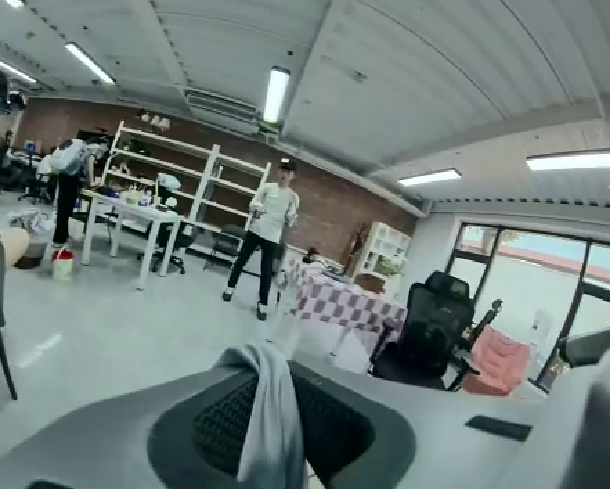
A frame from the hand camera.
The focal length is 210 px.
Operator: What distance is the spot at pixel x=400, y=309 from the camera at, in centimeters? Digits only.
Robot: 147.1
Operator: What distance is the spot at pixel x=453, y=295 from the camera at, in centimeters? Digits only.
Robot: 145.6
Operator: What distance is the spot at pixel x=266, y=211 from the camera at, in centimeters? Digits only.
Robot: 230.5
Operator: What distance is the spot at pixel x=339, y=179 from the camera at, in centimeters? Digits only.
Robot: 481.8
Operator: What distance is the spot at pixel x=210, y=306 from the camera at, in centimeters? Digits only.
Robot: 201.5
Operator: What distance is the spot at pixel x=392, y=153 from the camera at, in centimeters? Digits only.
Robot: 361.2
